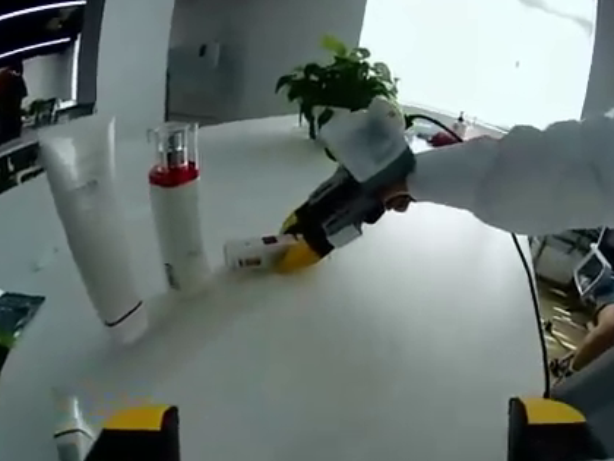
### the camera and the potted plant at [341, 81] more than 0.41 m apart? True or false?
true

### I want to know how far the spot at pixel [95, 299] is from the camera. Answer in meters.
0.195 m

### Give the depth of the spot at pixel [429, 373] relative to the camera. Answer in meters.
0.224 m

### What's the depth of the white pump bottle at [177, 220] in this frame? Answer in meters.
0.249 m

